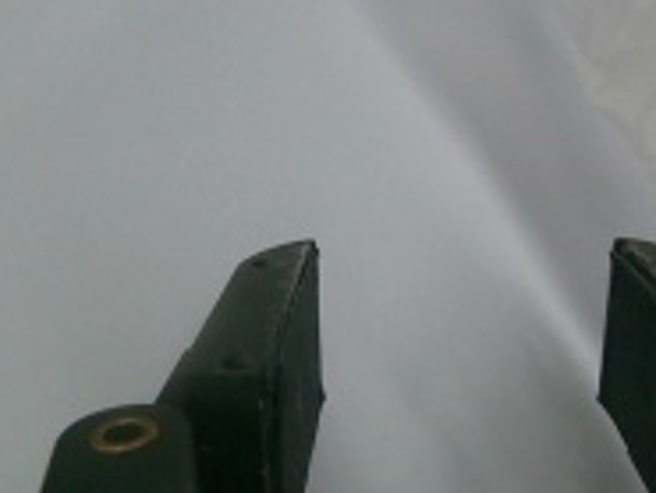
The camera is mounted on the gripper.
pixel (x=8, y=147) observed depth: 18.5 cm
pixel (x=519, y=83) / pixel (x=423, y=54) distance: 2.3 cm
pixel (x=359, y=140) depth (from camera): 15.9 cm
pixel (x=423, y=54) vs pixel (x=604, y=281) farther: pixel (x=423, y=54)
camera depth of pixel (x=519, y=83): 15.5 cm
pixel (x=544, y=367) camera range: 12.5 cm
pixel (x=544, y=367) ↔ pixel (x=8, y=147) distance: 13.0 cm
